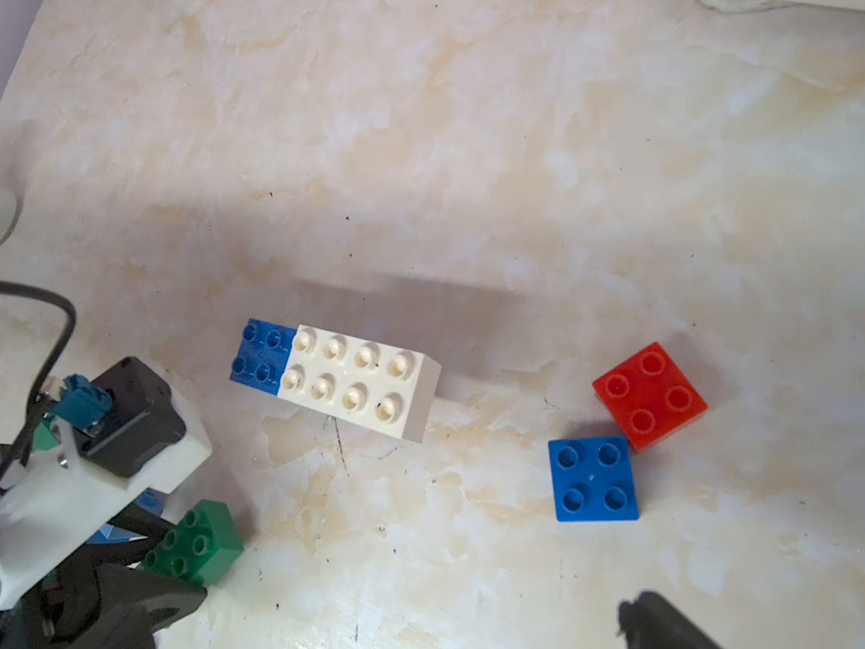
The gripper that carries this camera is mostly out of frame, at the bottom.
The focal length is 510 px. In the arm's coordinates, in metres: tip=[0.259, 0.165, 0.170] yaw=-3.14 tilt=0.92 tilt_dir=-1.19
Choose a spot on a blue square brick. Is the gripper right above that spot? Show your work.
Blue square brick: pixel (586, 461)
Spot straight below the gripper: (547, 586)
Gap right in the picture ≈ 0.025 m
Gap up in the picture ≈ 0.048 m
Picture right, in the arm's axes = (cos(yaw), sin(yaw)) = (cos(-3.14), sin(-3.14)) = (-1.000, -0.002)
Picture up, in the arm's axes = (-sin(yaw), cos(yaw)) = (0.002, -1.000)
Move = gap right × picture right + gap up × picture up = 0.025 × (-1.000, -0.002) + 0.048 × (0.002, -1.000) = (-0.025, -0.048) m
New position = tip + move = (0.259, 0.165) + (-0.025, -0.048) = (0.234, 0.117) m
Distance to move = √((-0.025)² + (-0.048)²) = 0.054 m
Lined up (within 0.02 m)? 0.054 ≥ 0.02, so no
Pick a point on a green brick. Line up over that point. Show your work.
Green brick: pixel (201, 547)
Spot straight below the gripper: (547, 586)
Gap right in the picture ≈ -0.182 m
Gap up in the picture ≈ 0.014 m
Picture right, in the arm's axes = (cos(yaw), sin(yaw)) = (cos(-3.14), sin(-3.14)) = (-1.000, -0.002)
Picture up, in the arm's axes = (-sin(yaw), cos(yaw)) = (0.002, -1.000)
Move = gap right × picture right + gap up × picture up = -0.182 × (-1.000, -0.002) + 0.014 × (0.002, -1.000) = (0.182, -0.014) m
New position = tip + move = (0.259, 0.165) + (0.182, -0.014) = (0.441, 0.151) m
Distance to move = √(0.182² + (-0.014)²) = 0.183 m
Lined up before the move (within 0.02 m)? 0.183 ≥ 0.02, so no
